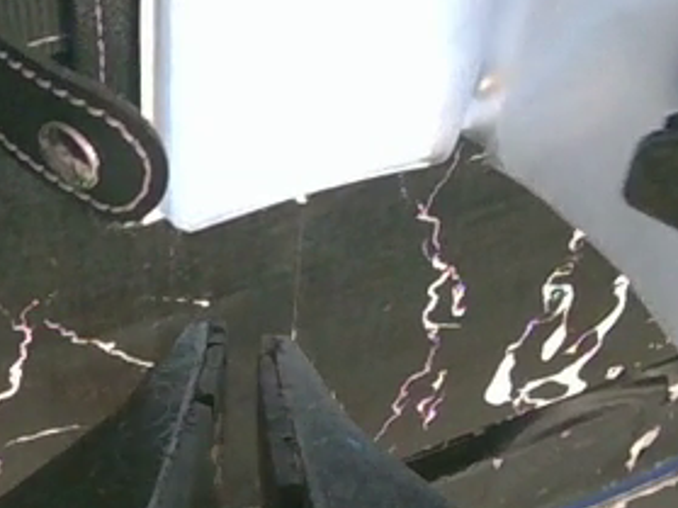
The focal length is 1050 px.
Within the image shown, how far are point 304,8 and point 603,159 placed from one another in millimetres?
54

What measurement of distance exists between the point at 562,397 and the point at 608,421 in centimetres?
4.8

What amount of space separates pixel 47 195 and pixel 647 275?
3.88 inches

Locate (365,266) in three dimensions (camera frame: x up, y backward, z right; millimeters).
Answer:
(-3, -235, 6)

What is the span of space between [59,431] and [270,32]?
0.11 meters

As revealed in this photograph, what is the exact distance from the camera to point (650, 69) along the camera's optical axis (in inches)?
6.17

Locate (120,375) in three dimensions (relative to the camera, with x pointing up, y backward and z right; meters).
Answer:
(-0.026, -0.226, -0.048)

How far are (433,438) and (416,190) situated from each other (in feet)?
0.38

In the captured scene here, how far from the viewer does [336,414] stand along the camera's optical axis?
0.359ft

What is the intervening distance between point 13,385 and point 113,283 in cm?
3.3

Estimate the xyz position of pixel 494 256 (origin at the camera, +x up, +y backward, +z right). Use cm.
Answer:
(0.0, -25.7, 3.7)

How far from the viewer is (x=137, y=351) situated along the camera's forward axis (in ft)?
0.73

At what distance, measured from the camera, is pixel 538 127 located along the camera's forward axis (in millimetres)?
185

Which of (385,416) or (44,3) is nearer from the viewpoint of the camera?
(44,3)

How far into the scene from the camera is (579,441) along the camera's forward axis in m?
0.38

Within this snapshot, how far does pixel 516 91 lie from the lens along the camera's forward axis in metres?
0.19

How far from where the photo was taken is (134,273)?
20.3 centimetres

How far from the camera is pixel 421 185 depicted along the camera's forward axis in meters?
0.22

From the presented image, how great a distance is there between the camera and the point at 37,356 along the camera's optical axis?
0.685ft
